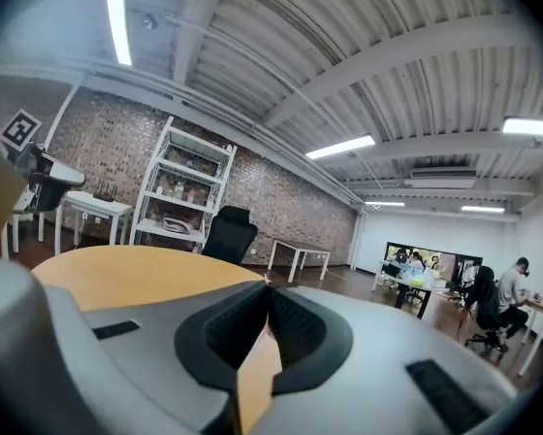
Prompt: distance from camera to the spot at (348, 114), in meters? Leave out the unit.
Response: 1.645

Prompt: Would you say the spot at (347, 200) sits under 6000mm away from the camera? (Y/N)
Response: Y

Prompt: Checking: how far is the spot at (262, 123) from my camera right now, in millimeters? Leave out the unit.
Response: 2111

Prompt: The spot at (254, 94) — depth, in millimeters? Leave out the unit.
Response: 1714

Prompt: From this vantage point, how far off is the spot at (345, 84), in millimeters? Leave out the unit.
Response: 1036

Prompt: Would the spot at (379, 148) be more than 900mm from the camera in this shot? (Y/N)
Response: Y

